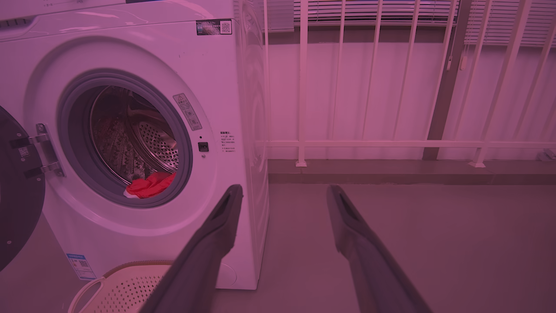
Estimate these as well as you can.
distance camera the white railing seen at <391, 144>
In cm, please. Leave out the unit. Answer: 138.5
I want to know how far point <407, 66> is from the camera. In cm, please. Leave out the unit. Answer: 118.5
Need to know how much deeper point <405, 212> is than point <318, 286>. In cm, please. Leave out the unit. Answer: 35.9
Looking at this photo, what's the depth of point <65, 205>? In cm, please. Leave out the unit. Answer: 56.8
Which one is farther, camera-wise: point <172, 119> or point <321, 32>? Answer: point <321, 32>
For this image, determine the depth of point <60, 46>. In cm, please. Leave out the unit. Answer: 42.2
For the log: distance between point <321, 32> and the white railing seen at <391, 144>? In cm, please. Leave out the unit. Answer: 82.1
